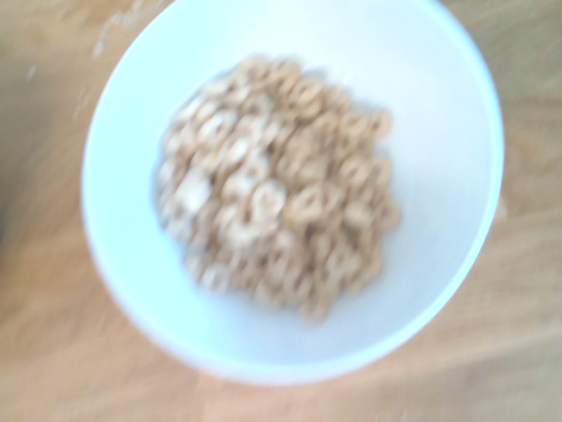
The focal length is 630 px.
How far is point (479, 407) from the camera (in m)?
0.263
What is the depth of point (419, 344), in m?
0.272
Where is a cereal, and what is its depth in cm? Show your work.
Pixel: (275, 241)
Edges: (162, 140), (391, 229)
Apparent size = √((391 - 162)² + (229 - 140)²) = 246 px
Actual size ≈ 10.8 cm
Distance = focal length · actual size / apparent size = 630 · 10.8 / 246 = 27.7 cm
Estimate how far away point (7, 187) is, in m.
0.325
